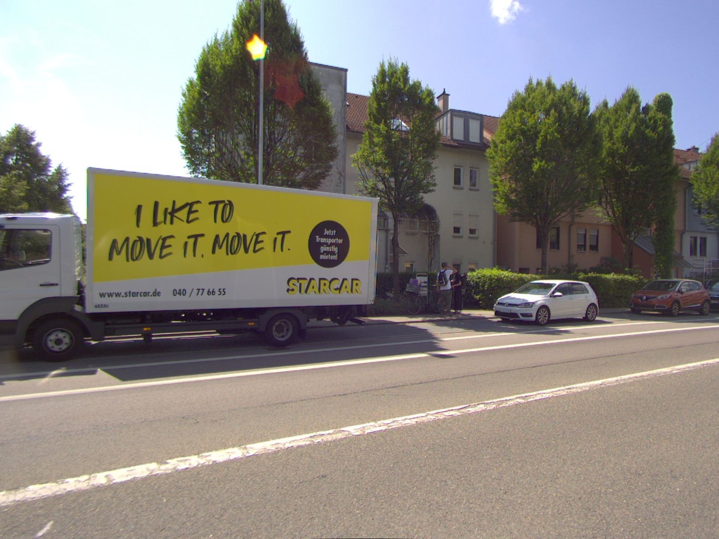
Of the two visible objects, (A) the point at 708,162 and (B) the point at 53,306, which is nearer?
(B) the point at 53,306

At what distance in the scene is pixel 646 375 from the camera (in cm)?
638

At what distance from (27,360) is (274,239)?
16.1 ft

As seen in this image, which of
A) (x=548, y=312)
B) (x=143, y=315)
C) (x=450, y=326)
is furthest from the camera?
(x=548, y=312)

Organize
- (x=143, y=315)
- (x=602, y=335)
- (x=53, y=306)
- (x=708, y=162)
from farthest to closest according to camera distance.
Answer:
(x=708, y=162)
(x=602, y=335)
(x=143, y=315)
(x=53, y=306)

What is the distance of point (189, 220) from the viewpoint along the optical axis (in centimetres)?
886

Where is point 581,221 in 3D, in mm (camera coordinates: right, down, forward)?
(15274, -3165, 30200)

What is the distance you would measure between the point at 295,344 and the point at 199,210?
136 inches

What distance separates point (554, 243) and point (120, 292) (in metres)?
27.6

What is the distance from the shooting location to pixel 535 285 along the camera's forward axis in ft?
54.6

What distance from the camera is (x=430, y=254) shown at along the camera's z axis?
25258 millimetres

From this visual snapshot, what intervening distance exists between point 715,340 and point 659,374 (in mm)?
5326

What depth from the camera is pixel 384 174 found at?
16.1 metres

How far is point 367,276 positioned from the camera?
1097cm

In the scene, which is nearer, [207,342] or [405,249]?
[207,342]

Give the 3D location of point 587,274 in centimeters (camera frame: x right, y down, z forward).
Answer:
(1173, 23, 2261)

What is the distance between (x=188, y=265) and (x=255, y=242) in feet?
4.71

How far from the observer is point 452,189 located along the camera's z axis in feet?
86.0

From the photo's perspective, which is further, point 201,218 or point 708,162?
point 708,162

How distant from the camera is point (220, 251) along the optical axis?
30.2ft

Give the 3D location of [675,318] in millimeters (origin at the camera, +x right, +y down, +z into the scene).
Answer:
(11335, 1692, 15674)

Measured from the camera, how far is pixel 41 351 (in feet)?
26.1

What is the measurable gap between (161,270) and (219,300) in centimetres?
126
